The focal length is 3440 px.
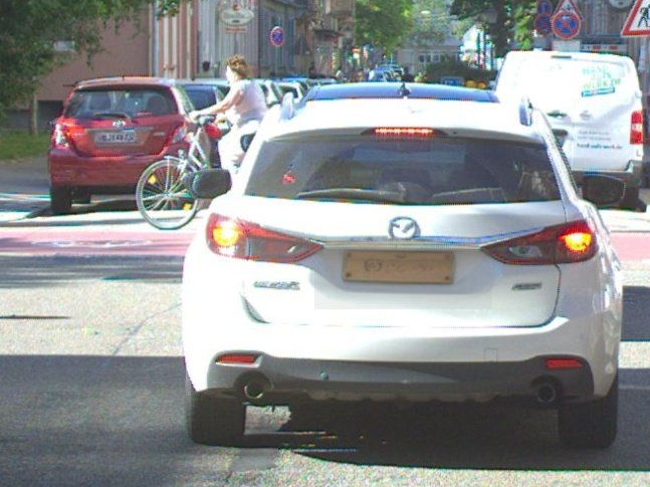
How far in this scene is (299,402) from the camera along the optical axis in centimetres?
1428

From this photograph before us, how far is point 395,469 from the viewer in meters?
13.8

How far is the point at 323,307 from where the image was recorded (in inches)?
539

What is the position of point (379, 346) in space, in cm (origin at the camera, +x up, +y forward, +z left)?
(-40, 1352, -21)

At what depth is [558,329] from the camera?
13653mm

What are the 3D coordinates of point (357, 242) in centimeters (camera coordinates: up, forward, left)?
(0, 1363, -13)

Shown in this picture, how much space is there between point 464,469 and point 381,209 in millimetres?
1110

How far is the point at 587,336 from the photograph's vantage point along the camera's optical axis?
13615 mm

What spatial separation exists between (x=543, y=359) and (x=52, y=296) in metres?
9.53

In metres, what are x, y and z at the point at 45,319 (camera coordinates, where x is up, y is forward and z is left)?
(-0.46, 21.04, 1.69)

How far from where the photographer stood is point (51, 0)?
197 ft

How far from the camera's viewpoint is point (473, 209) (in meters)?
13.7

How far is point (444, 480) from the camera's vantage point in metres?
13.5

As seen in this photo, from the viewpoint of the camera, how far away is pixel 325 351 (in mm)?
13615
